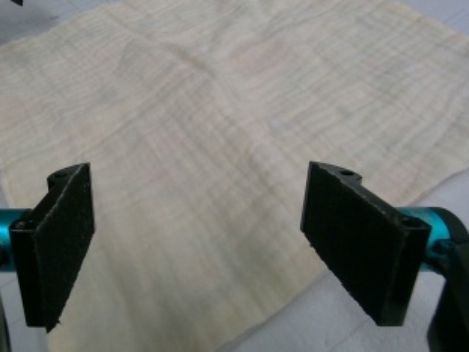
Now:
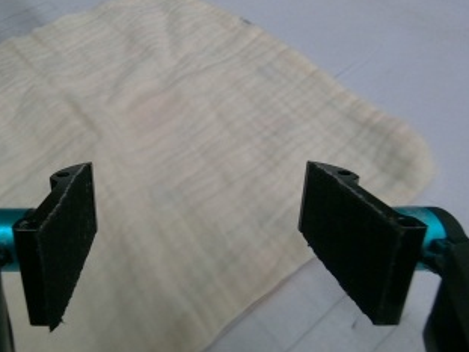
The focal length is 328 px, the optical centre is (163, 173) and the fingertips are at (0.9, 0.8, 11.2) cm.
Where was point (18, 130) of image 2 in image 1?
[124, 77]
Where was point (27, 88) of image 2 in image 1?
[127, 42]
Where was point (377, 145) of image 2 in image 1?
out of view
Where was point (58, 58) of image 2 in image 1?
[150, 19]
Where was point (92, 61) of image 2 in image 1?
[185, 20]
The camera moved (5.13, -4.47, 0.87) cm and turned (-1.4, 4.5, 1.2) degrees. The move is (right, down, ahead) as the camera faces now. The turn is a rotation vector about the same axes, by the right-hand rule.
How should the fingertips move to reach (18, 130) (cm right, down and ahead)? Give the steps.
Match in image 1: (124, 77)
Lens distortion: small
Without the rotation = (124, 77) rotated by (1.4, -4.5, -1.2) degrees = (95, 68)
Disparity in x = 95 - 18 = 77 px
Pixels from centre = 95 - 163 = -68 px
Depth = (focal length · move right - pixels from centre · move ahead) / disparity = (328 · 5.13 - (-68) · 0.87) / 77 = (1682.64 - (-59.16)) / 77 = 1741.8 / 77 = 22.6 cm
Right of the camera = (x - centre x) · depth / focal length = (18 - 163) · 22.6 / 328 = -10.0 cm
Down from the camera = (y - centre y) · depth / focal length = (130 - 173) · 22.6 / 328 = -3.0 cm
Offset = (right, down, depth) - fingertips = (-10.0, -3.0, 22.6) - (0.9, 0.8, 11.2) = (-10.9, -3.8, 11.4) cm
Between the fingers? no
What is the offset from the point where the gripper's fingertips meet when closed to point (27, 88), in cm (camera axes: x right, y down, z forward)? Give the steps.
Match in image 1: (127, 42)
Lens distortion: small
Without the rotation = (127, 42) rotated by (1.4, -4.5, -1.2) degrees = (97, 32)
Disparity in x = 97 - 27 = 70 px
Pixels from centre = 97 - 163 = -66 px
Depth = (focal length · move right - pixels from centre · move ahead) / disparity = (328 · 5.13 - (-66) · 0.87) / 70 = (1682.64 - (-57.42)) / 70 = 1740.06 / 70 = 24.9 cm
Right of the camera = (x - centre x) · depth / focal length = (27 - 163) · 24.9 / 328 = -10.3 cm
Down from the camera = (y - centre y) · depth / focal length = (88 - 173) · 24.9 / 328 = -6.5 cm
Offset = (right, down, depth) - fingertips = (-10.3, -6.5, 24.9) - (0.9, 0.8, 11.2) = (-11.2, -7.3, 13.7) cm
Between the fingers? no
